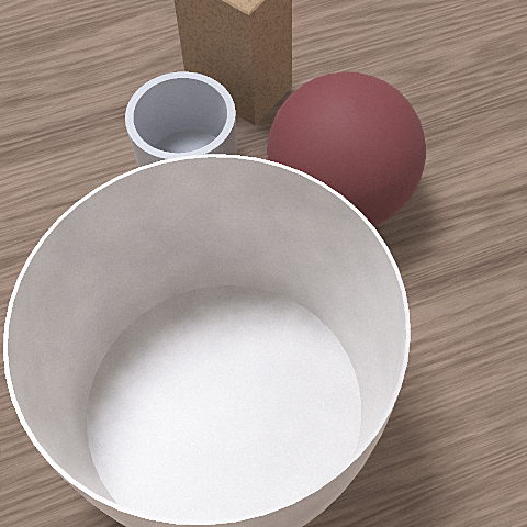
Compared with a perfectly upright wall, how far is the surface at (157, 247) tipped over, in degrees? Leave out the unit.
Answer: 7
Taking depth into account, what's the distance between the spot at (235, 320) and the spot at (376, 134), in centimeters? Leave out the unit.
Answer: 10
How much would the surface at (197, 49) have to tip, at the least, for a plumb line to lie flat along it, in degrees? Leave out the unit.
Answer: 0
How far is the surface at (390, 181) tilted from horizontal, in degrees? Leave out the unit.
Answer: 63
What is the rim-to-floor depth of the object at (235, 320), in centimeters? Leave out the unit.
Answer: 8
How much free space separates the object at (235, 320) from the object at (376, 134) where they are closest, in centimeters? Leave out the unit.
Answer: 2
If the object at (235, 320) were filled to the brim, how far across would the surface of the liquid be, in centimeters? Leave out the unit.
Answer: 13
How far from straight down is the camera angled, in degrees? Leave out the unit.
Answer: 29
